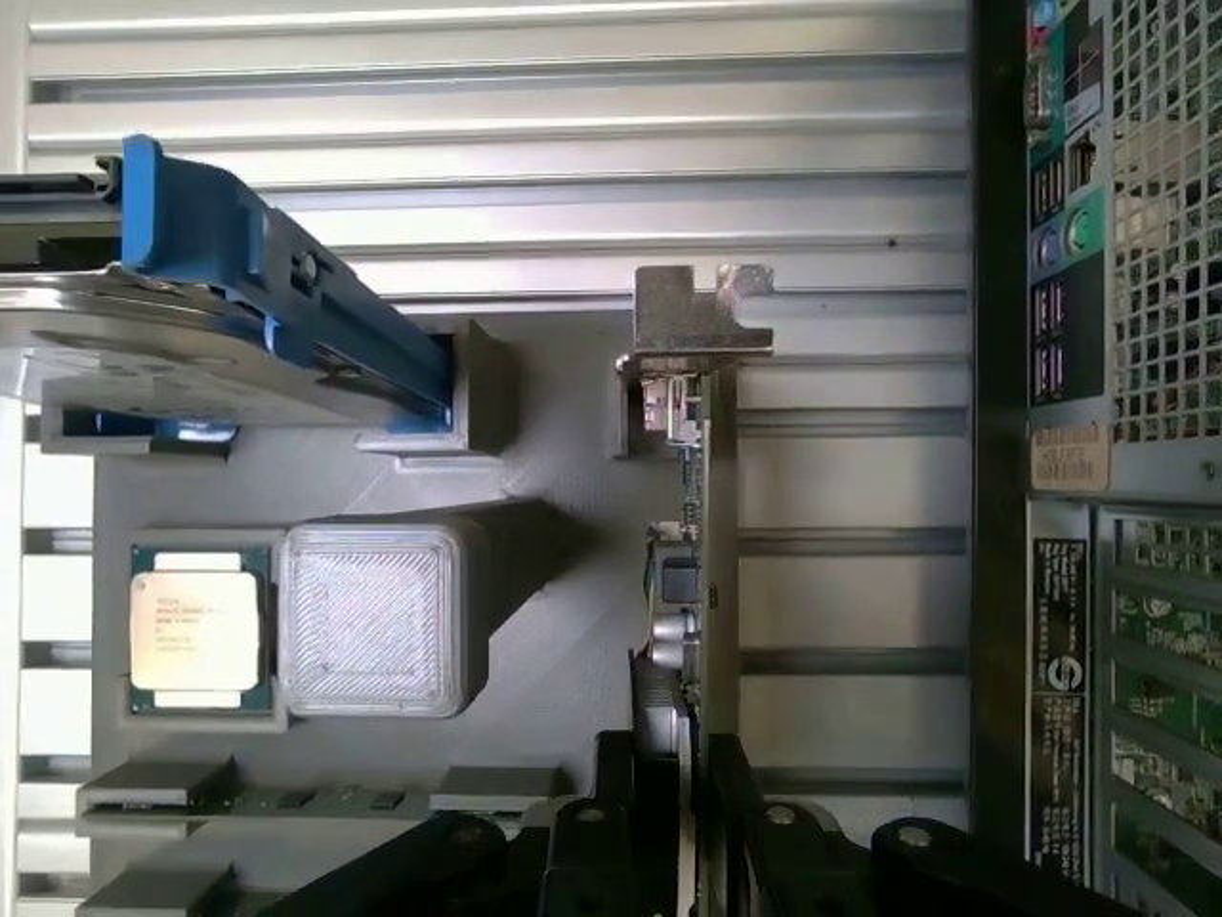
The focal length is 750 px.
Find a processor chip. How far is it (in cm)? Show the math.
Position in the image: (193, 616)
Edge pixels: (130, 631), (258, 631)
Size in pixels = 258 − 130 = 128 px
Actual size ≈ 4.0 cm
Depth = focal length × actual size / size in pixels = 750 × 4.0 / 128 = 23.4 cm
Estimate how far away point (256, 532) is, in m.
0.234
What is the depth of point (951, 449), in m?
0.235
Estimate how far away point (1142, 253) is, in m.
0.168
